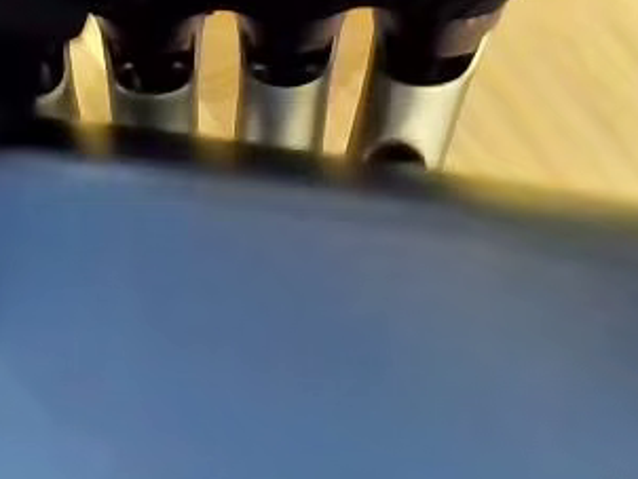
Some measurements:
the point at (x=303, y=110) or the point at (x=3, y=429) in front ... The point at (x=3, y=429).
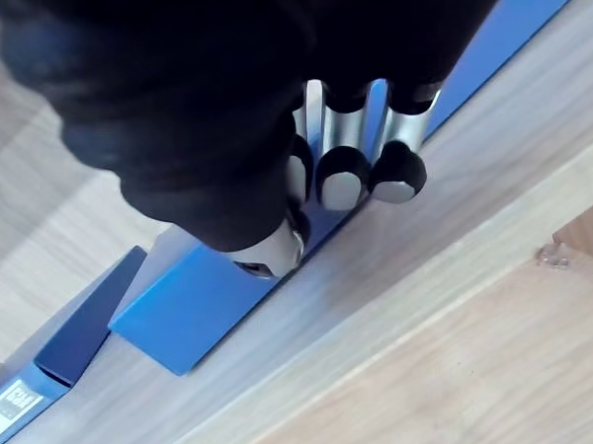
the point at (x=523, y=147) or the blue folder at (x=211, y=306) in front ... The point at (x=523, y=147).
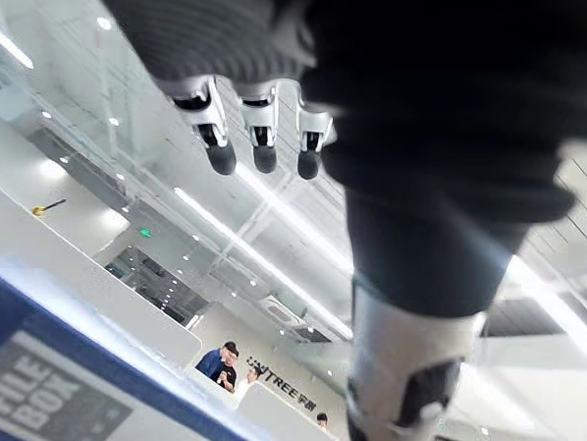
the point at (x=390, y=419) or the point at (x=278, y=39) in front ... The point at (x=278, y=39).
